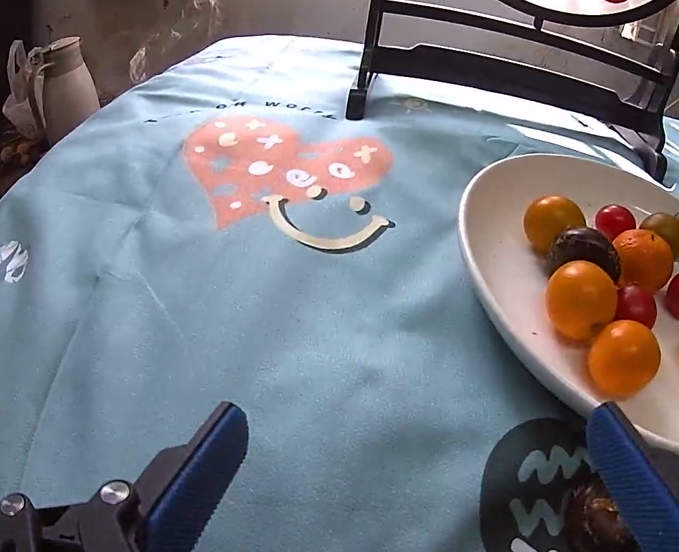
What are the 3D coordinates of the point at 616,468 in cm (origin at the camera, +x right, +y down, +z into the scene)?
(6.6, 4.8, 7.9)

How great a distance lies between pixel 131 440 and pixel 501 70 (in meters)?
0.46

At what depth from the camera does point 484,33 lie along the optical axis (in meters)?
0.88

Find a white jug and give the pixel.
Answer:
[56, 86]

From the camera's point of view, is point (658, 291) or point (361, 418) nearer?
point (361, 418)

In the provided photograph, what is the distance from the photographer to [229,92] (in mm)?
398

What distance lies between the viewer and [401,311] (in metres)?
0.21

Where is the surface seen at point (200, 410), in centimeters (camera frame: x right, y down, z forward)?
(-6.0, 5.5, 16.4)

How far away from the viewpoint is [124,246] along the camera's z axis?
224 mm

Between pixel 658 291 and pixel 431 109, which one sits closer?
pixel 658 291

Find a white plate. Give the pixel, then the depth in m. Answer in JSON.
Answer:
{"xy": [488, 234], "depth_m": 0.239}

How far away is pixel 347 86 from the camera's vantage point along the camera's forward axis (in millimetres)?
435

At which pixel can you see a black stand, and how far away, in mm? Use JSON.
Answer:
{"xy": [513, 75], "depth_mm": 396}

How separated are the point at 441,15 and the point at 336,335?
0.36 meters

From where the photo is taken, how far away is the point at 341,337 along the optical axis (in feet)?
0.65

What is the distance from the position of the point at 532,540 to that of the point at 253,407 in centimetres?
12.6

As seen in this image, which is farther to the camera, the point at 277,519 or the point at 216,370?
the point at 216,370

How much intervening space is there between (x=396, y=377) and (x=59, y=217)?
0.23 meters

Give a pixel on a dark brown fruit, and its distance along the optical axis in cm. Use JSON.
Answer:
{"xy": [595, 526], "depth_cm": 11.6}

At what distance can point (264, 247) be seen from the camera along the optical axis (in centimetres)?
23.5

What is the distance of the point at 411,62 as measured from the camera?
0.41 meters
